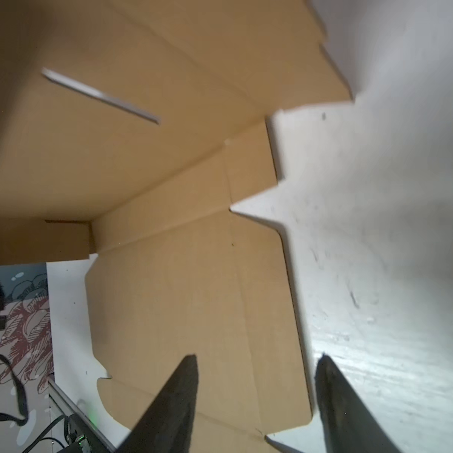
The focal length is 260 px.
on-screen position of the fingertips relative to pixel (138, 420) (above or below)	above
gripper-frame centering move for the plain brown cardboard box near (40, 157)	left: 14 cm, up: 5 cm
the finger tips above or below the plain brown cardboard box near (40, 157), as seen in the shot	below
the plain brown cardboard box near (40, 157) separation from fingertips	18 cm
